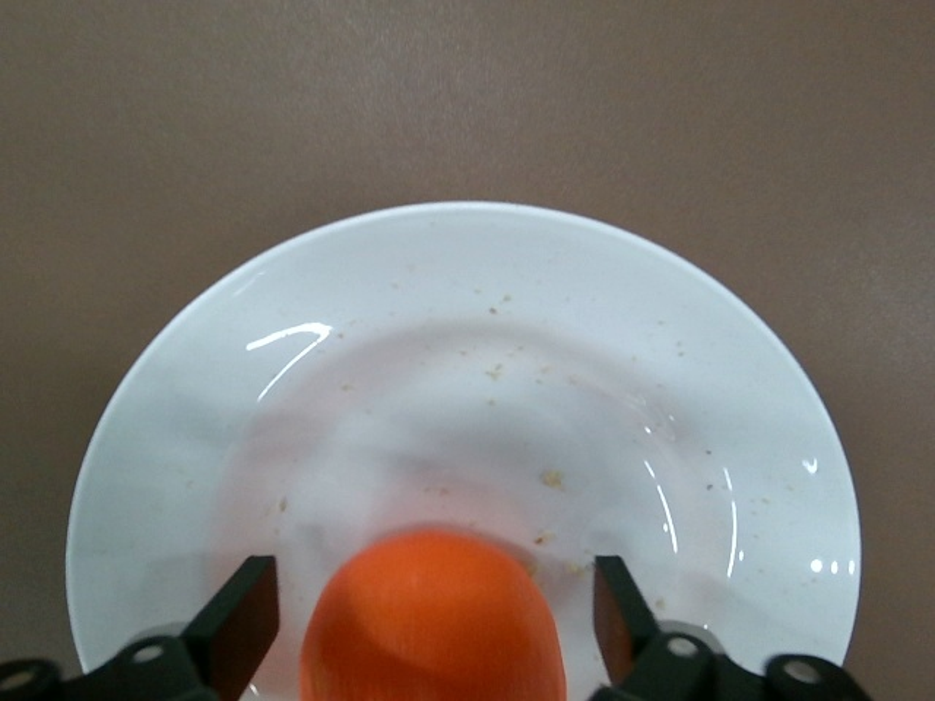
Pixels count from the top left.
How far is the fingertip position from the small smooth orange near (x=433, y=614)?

Around 2.4 cm, I'd say.

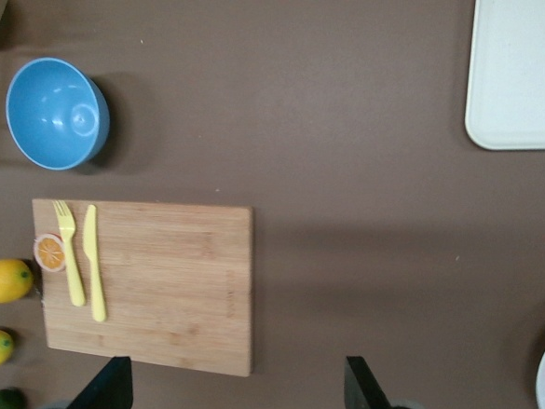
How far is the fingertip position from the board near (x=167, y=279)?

Around 35.9 cm, I'd say.

